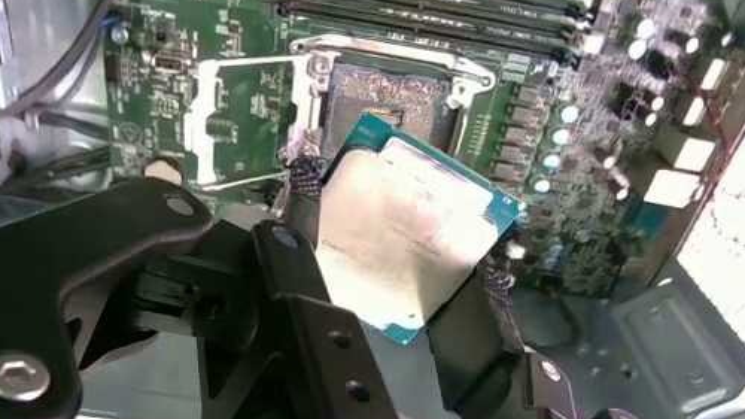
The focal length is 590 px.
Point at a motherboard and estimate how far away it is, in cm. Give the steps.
Position in the image: (535, 57)
Edge pixels: (111, 114), (671, 114)
Size in the image = 671 - 111 = 560 px
Actual size ≈ 28.9 cm
Depth = focal length × actual size / size in the image = 590 × 28.9 / 560 = 30.4 cm
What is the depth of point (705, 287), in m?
0.283
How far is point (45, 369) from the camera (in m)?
0.064
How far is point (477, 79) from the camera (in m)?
0.293
